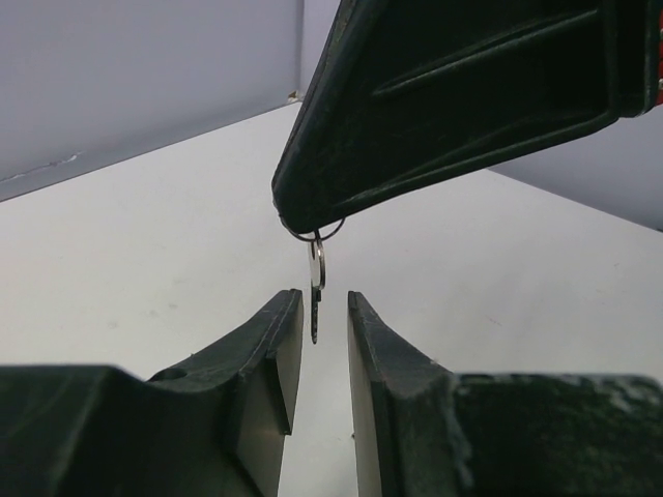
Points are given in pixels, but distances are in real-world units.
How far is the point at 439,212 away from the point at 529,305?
6.40 inches

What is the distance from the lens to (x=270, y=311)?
117 millimetres

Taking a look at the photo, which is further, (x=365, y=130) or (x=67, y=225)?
(x=67, y=225)

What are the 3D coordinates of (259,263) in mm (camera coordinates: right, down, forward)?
(-75, 11, 397)

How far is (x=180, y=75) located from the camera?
61.1cm

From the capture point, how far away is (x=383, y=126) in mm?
93

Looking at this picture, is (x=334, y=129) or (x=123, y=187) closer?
(x=334, y=129)

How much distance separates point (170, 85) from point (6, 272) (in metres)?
0.37

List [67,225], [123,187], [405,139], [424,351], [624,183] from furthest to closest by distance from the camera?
[624,183], [123,187], [67,225], [424,351], [405,139]

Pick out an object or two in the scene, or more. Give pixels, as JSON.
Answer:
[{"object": "small silver key", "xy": [316, 271]}]

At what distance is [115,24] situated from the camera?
1.658 feet

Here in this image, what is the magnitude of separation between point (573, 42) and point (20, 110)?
57.6 centimetres

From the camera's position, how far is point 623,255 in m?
0.46

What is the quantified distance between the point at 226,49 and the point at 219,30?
3.1 centimetres

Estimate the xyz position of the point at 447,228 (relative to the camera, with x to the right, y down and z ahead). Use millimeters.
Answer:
(130, -28, 474)

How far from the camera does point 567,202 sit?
0.55 meters

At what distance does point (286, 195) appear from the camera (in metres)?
0.10

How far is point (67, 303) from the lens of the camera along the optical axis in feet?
1.10
